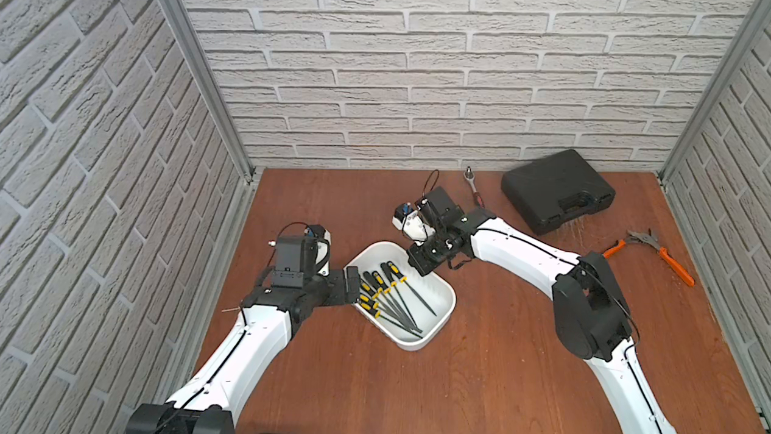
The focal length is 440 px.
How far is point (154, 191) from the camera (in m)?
0.862
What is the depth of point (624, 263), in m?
1.047
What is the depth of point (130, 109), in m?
0.790
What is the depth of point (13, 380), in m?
0.575
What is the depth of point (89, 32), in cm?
69.0
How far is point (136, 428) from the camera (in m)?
0.413
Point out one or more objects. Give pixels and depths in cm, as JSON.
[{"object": "black plastic tool case", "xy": [549, 193], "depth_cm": 113.9}]
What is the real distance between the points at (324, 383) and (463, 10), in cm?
80.9
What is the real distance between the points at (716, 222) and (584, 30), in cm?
55.6
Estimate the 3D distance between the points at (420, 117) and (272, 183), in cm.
44.6
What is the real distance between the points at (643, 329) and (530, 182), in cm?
43.9
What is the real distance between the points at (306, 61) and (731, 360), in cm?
112.9
